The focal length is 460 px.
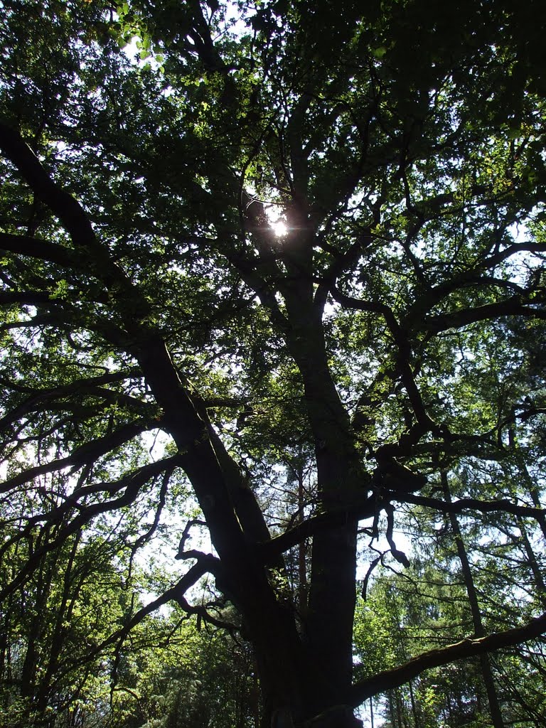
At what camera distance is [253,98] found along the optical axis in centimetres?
448

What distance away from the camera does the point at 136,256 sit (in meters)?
5.33

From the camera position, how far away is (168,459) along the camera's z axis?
5.83 meters

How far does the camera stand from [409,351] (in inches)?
187

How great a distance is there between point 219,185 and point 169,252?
3.14 ft

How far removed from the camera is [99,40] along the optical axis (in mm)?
5203

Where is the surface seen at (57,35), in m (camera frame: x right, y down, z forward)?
(-3.09, -4.71, 6.57)

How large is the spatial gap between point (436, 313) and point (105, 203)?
445 cm

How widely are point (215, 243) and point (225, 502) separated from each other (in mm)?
3069

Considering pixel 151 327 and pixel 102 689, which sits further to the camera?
pixel 102 689

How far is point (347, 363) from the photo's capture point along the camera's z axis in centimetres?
819

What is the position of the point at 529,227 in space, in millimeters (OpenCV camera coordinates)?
(4142, -2212, 7410)

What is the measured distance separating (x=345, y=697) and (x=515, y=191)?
18.0 ft

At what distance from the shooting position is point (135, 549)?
237 inches

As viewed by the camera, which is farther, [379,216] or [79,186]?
[79,186]

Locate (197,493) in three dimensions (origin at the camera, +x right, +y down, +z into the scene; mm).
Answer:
(-932, 1612, 5695)

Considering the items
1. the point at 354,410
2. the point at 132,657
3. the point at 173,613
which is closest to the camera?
the point at 354,410

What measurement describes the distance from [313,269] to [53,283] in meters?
3.06

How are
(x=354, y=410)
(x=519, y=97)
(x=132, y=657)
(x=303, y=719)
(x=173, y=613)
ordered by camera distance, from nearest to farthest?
(x=519, y=97)
(x=303, y=719)
(x=354, y=410)
(x=132, y=657)
(x=173, y=613)

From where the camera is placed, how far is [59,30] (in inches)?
257

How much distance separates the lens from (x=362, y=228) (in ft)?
15.2

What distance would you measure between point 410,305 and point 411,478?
194 centimetres

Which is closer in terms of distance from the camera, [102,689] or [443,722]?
[102,689]
